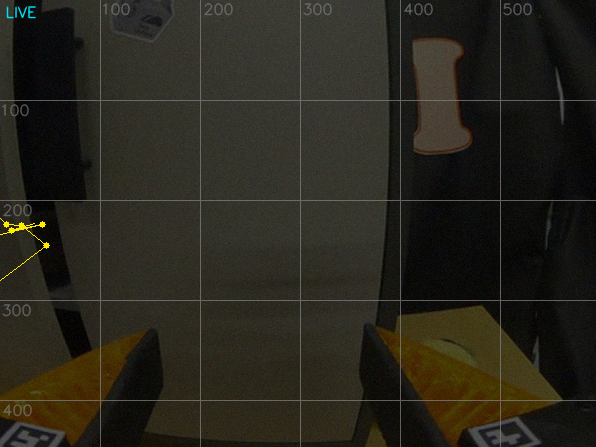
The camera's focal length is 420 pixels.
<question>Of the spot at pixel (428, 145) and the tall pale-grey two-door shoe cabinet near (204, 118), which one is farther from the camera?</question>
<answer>The spot at pixel (428, 145).</answer>
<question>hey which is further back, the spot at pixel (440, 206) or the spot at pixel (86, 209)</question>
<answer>The spot at pixel (440, 206).</answer>
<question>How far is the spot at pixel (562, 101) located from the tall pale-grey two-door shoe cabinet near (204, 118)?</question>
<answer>0.903 meters.</answer>
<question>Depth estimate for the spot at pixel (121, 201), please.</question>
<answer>0.276 meters.</answer>
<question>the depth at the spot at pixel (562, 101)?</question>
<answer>0.783 meters.</answer>
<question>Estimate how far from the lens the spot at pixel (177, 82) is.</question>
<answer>0.243 meters.</answer>
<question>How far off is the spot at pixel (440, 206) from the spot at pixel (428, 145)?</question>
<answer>0.160 meters.</answer>
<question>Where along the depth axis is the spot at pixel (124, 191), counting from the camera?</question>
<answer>0.273 meters.</answer>
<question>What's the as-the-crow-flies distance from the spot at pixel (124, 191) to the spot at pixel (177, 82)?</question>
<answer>0.096 meters.</answer>
